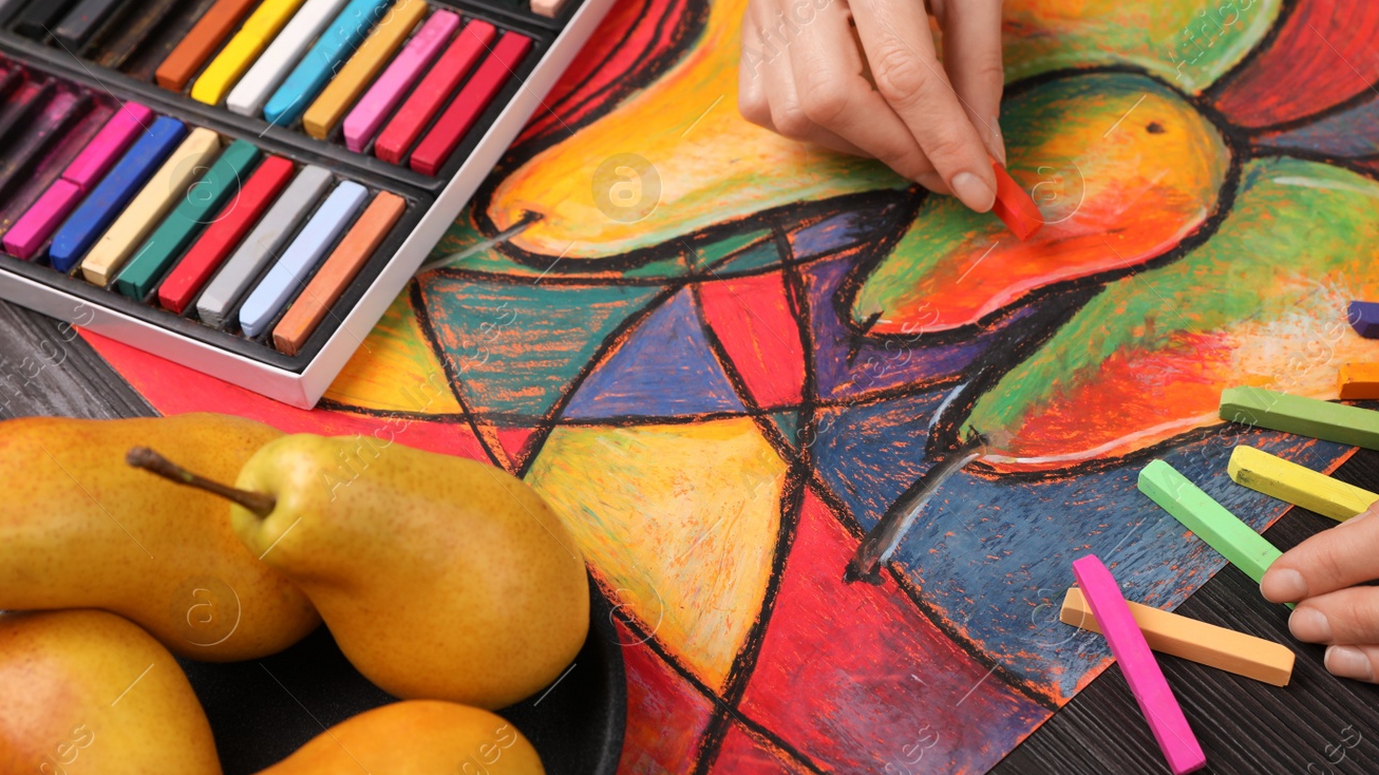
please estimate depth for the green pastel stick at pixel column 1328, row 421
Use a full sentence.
The distance between the lens and the green pastel stick at pixel column 1328, row 421 is 42.4 centimetres.

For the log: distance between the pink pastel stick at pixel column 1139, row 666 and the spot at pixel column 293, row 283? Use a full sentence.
The vector from the pink pastel stick at pixel column 1139, row 666 to the spot at pixel column 293, row 283 has a length of 26.5 centimetres.

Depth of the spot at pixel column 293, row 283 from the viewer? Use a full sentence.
The scene depth at the spot at pixel column 293, row 283 is 43.7 centimetres.

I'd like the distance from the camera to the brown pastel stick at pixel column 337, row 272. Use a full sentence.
In this image, the depth of the brown pastel stick at pixel column 337, row 272 is roughly 43.9 centimetres.

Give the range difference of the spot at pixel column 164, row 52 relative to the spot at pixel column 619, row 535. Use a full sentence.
The range offset of the spot at pixel column 164, row 52 beyond the spot at pixel column 619, row 535 is 6.6 centimetres.

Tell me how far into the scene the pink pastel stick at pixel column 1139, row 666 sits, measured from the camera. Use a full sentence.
The camera sees the pink pastel stick at pixel column 1139, row 666 at a depth of 39.0 centimetres.

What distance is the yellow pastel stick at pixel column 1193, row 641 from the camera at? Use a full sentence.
The distance from the camera to the yellow pastel stick at pixel column 1193, row 641 is 39.3 centimetres.

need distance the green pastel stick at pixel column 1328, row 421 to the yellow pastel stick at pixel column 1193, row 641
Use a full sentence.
In the real scene, the green pastel stick at pixel column 1328, row 421 and the yellow pastel stick at pixel column 1193, row 641 are separated by 8.0 centimetres, point to point.

